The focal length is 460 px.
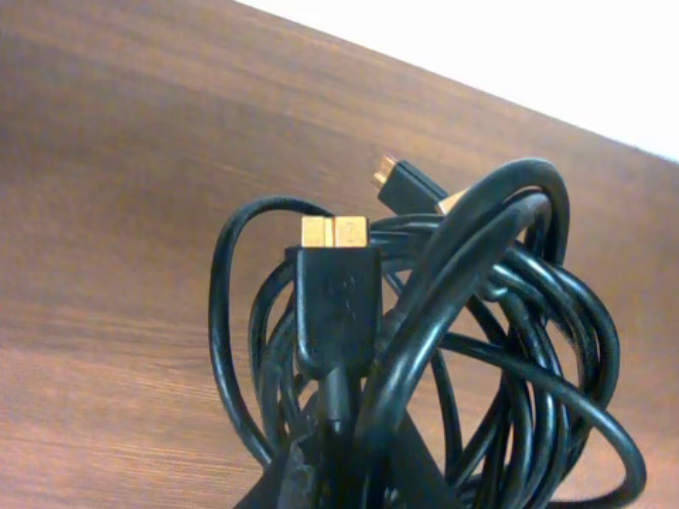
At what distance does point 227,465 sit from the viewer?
1.105ft

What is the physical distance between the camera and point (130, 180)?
1.346 ft

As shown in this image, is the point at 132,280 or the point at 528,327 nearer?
the point at 528,327

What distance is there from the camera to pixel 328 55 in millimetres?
547

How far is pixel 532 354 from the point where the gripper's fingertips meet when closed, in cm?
6.4

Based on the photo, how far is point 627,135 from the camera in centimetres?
64.1

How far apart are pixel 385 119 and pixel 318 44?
12.5 cm

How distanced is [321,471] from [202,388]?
315 millimetres

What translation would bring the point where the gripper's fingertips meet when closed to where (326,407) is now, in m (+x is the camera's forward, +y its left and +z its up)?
(-0.008, 0.007, 0.005)

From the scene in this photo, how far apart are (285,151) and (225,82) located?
0.327ft

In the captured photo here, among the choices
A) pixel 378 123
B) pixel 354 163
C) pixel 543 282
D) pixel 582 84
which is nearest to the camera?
pixel 543 282

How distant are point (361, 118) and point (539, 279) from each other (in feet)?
1.395

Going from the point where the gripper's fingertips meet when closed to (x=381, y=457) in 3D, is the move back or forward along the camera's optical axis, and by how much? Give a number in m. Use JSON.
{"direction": "back", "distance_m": 0.023}

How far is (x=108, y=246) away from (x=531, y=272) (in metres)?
0.350

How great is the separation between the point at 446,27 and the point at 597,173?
0.925 feet

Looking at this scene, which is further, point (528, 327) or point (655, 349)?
point (655, 349)

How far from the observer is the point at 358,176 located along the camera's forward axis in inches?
19.05

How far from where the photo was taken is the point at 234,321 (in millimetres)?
383

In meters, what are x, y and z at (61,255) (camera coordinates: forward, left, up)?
(0.368, 0.216, -0.001)

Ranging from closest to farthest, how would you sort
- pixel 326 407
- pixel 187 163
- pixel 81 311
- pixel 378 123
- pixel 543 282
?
pixel 326 407 < pixel 543 282 < pixel 81 311 < pixel 187 163 < pixel 378 123

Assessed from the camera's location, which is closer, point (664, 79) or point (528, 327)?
point (528, 327)

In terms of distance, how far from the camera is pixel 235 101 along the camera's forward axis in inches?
18.88

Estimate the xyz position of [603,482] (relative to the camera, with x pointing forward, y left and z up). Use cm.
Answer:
(41.3, -24.7, -21.4)

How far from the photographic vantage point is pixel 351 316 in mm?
94

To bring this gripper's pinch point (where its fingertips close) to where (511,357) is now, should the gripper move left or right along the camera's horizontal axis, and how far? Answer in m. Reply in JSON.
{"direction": "right", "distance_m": 0.046}

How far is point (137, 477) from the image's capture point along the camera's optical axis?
31.9 centimetres

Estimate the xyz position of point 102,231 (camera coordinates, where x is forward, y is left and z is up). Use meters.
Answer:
(0.385, 0.193, 0.019)
